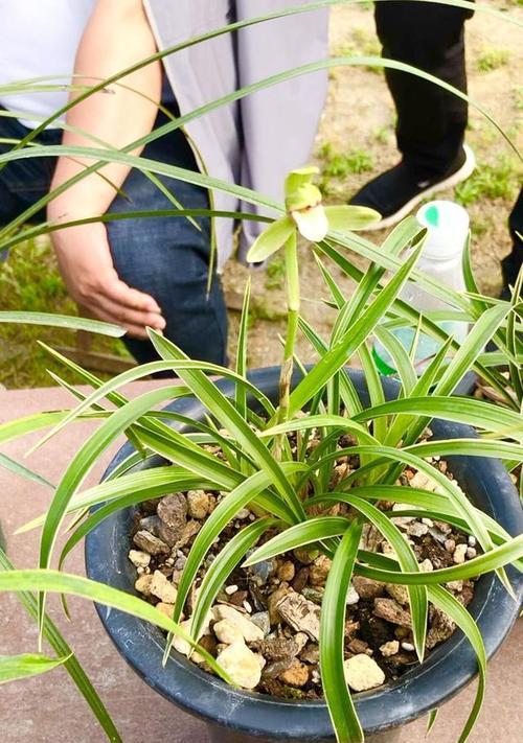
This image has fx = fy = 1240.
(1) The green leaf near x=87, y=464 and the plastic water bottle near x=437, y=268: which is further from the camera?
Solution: the plastic water bottle
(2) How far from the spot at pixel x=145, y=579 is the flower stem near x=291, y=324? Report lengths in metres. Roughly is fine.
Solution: 0.22 m
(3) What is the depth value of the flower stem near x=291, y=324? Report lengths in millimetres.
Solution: 690 mm
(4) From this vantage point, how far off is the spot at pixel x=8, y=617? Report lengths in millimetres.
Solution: 948 mm
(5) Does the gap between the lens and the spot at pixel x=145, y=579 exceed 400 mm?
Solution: yes
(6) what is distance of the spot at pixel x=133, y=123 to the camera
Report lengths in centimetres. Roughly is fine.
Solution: 126 cm
